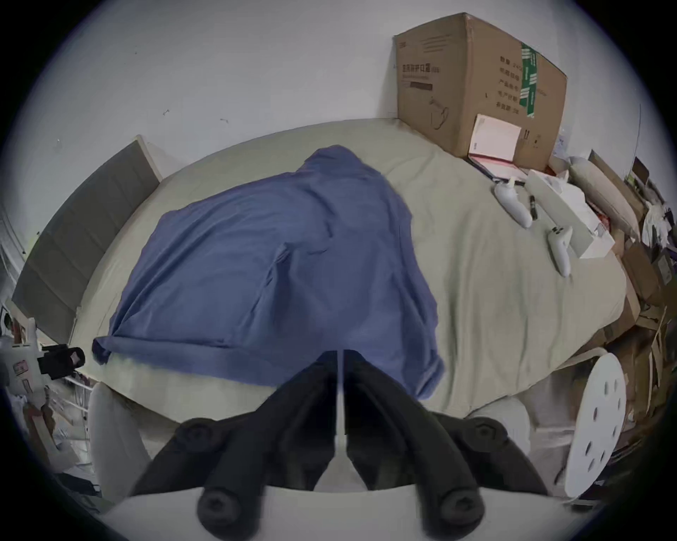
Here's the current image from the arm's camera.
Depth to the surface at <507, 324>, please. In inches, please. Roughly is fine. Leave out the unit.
7

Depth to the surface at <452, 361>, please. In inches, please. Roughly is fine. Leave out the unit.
7

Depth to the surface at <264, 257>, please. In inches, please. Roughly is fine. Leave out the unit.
12

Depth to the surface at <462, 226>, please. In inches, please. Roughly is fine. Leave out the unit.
12

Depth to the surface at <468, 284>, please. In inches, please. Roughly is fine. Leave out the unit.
9

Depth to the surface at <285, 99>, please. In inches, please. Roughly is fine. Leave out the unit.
29

